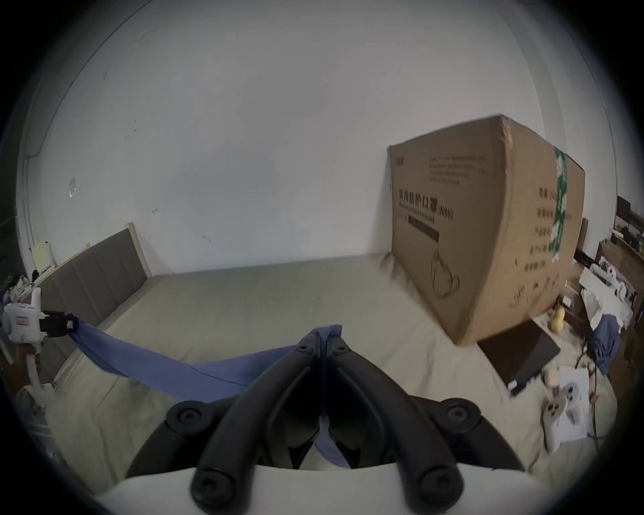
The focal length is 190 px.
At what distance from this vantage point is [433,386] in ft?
0.92

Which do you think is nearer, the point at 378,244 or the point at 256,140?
the point at 256,140

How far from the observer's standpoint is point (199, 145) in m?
0.67

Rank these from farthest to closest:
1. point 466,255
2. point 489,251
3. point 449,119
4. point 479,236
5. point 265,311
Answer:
point 449,119 → point 265,311 → point 466,255 → point 479,236 → point 489,251

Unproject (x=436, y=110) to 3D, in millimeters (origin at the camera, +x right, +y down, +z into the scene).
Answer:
(529, -681, 599)

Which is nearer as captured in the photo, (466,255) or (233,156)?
(466,255)

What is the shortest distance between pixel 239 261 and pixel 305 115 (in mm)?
752

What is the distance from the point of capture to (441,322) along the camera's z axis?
43.5cm

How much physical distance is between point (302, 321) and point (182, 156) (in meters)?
0.94

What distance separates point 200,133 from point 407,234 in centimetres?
101.5

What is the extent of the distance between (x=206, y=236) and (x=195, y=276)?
0.21m

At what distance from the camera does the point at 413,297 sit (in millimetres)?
556

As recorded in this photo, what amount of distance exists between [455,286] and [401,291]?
0.22m

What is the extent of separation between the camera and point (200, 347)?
0.42 metres

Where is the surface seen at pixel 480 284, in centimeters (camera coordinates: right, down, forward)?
(31.4, 5.2, 28.9)

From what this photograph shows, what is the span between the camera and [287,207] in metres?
0.82

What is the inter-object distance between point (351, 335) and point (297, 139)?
2.454 feet

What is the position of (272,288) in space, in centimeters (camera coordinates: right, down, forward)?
(-18.2, 11.3, 69.1)

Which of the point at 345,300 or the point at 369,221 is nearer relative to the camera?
the point at 345,300

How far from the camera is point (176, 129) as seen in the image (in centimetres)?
62.0

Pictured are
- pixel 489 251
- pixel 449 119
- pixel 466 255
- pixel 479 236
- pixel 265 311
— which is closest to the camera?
pixel 489 251

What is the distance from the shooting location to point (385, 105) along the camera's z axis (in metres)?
0.62

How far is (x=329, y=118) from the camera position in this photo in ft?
2.14
